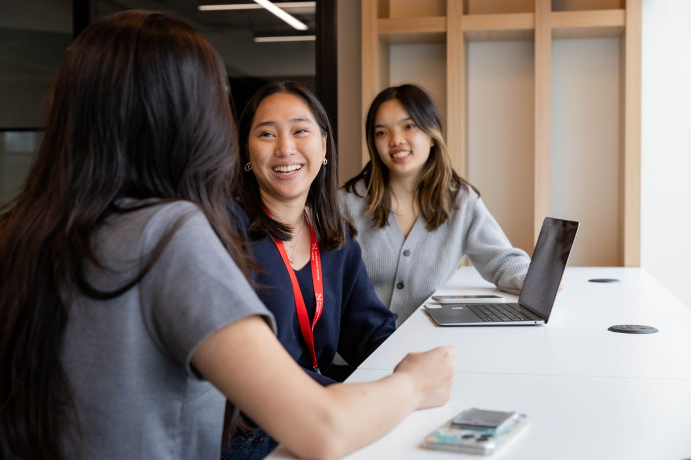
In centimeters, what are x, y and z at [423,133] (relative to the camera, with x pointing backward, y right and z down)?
(-285, 31, -38)

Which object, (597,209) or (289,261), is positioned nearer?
(289,261)

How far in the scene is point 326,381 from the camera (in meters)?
1.70

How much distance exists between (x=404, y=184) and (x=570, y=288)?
75 cm

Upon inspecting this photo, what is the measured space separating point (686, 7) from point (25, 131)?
4.15 metres

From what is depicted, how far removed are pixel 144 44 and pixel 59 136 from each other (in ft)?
0.55

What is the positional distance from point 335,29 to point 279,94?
2281 mm

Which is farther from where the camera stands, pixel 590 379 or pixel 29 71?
pixel 29 71

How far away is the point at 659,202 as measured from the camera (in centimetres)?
385

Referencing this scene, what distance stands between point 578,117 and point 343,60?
135cm

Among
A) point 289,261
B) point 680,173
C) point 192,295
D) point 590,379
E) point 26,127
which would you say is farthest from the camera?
point 26,127

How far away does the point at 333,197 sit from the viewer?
7.16 ft

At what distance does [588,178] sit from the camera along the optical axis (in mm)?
3900

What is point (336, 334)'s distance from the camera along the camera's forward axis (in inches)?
77.9

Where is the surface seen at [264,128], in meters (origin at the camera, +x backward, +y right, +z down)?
(-2.06, -0.23, -0.29)

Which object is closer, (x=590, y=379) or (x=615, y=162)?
(x=590, y=379)

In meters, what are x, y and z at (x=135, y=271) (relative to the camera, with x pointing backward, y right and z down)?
(-0.89, -0.26, 0.05)

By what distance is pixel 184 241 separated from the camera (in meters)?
0.90

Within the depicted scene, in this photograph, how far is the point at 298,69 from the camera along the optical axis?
4527 millimetres

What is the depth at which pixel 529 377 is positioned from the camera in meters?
1.42

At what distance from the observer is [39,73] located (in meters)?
4.96

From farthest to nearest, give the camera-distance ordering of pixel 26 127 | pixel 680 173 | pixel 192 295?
pixel 26 127 > pixel 680 173 > pixel 192 295

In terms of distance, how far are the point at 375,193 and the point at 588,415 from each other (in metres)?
1.75
